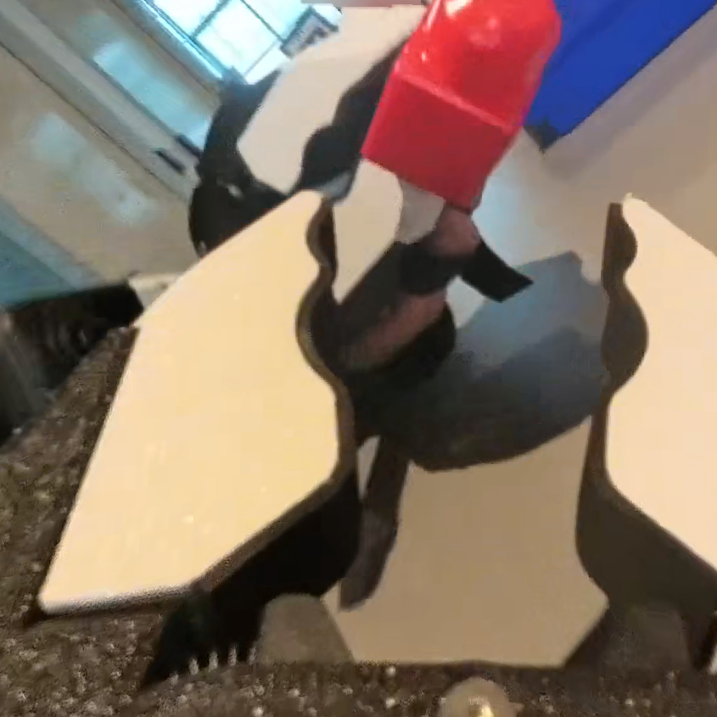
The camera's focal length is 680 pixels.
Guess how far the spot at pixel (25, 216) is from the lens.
That's 105.7 inches.
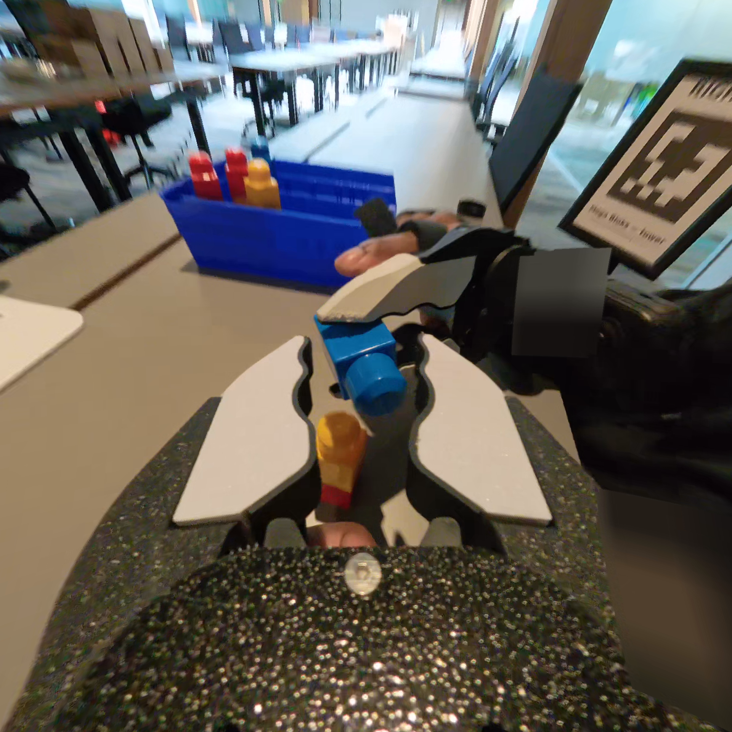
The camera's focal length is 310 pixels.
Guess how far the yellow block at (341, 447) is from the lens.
That's 7.3 inches.
